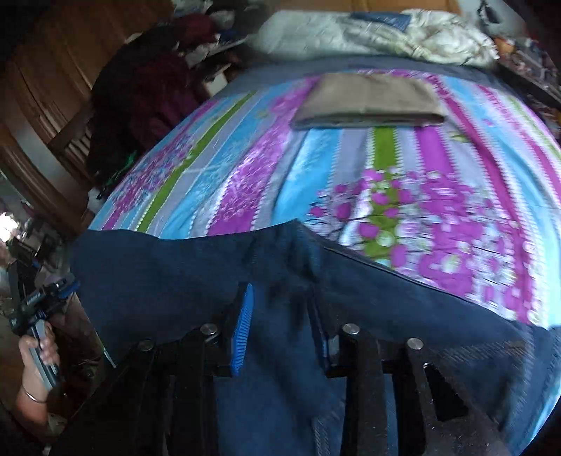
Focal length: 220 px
In this picture, how far from the camera is the point at (257, 177) (inches)? Round it.
=> 12 inches.
Give me the depth of the point at (180, 113). (in inches) Round it.
=> 36 inches.
Depth estimate for the point at (177, 172), please. (in inches) Round it.
=> 16 inches.
Estimate the distance from the camera to the point at (240, 316). (in inches) Round it.
=> 3 inches.
Find out if the point at (267, 102) is farther than 48 inches from the camera
Return a boolean.
=> False
What depth would a depth sensor at the camera report for the point at (362, 233) (inches)? Round it.
=> 8 inches.
Please tell me the depth of the point at (329, 321) as seen from the camera. (in inches) Round it.
=> 3 inches.
Based on this photo, what's the distance between the point at (240, 316) and the point at (362, 233) (inches)? Round it.
=> 6 inches.
